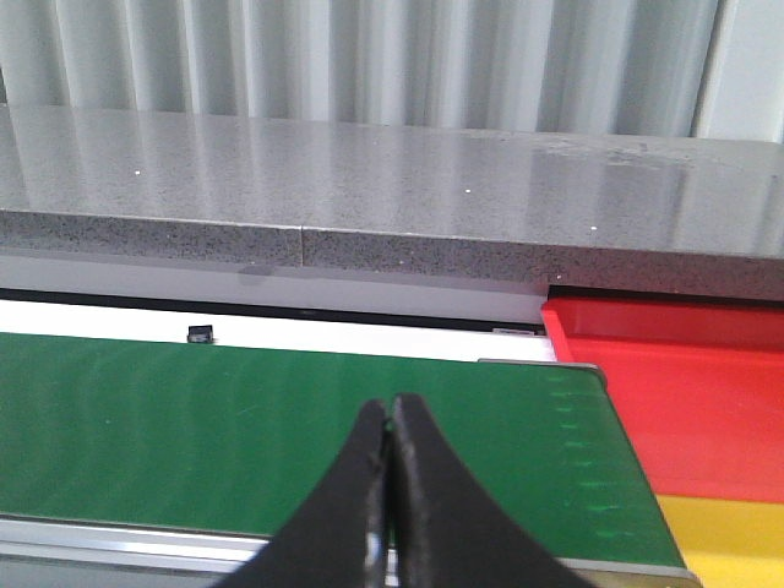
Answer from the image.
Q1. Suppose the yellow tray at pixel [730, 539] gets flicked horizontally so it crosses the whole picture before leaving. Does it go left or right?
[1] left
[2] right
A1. [1] left

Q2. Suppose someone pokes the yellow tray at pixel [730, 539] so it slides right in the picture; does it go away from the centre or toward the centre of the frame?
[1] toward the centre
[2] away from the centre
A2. [2] away from the centre

